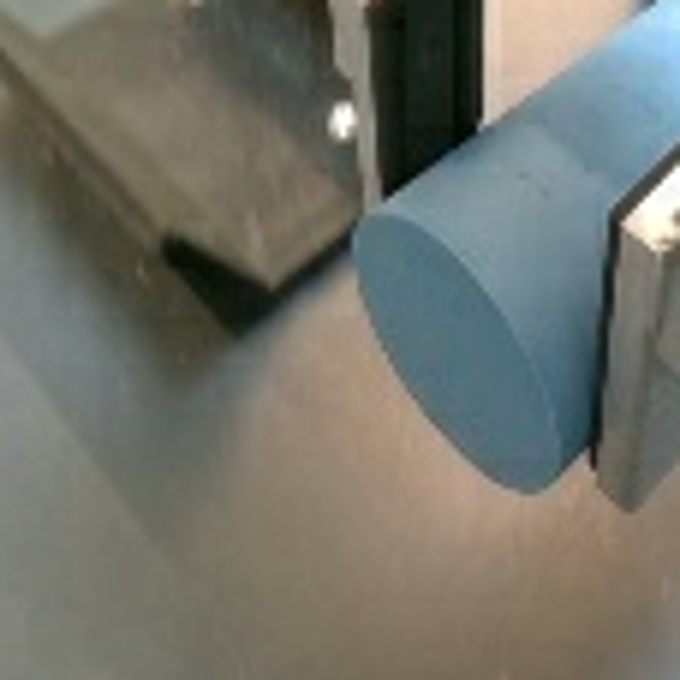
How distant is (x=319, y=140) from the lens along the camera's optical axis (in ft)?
0.959

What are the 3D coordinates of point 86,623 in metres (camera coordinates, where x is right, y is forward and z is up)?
(-0.057, 0.216, -0.049)

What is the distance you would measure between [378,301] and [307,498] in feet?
0.283

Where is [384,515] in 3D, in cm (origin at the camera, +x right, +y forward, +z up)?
(1.1, 22.5, -3.2)

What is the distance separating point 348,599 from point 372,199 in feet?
0.275

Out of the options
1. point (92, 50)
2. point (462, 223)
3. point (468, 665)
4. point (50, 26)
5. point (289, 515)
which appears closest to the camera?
point (462, 223)

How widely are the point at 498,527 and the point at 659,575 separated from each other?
39 mm

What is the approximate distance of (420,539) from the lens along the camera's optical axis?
8.67 inches

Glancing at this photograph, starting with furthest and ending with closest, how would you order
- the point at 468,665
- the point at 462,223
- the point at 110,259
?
the point at 110,259
the point at 468,665
the point at 462,223

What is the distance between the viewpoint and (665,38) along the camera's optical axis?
15.8cm

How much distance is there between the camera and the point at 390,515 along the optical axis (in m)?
0.225

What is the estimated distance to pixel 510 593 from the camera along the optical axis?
210 mm

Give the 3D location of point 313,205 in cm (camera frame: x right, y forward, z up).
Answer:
(-0.7, 27.7, 2.8)

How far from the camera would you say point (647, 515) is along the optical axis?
21.9 cm

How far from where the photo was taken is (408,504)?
22.6 cm

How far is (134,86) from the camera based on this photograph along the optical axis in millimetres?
311

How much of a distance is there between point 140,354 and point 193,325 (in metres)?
0.015

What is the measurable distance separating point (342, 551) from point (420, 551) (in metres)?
0.018

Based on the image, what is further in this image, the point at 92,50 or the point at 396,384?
the point at 92,50

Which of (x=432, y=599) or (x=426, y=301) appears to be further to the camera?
(x=432, y=599)

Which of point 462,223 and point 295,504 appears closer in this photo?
point 462,223

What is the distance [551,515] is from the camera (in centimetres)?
22.1

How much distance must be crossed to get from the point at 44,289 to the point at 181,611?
0.308 ft
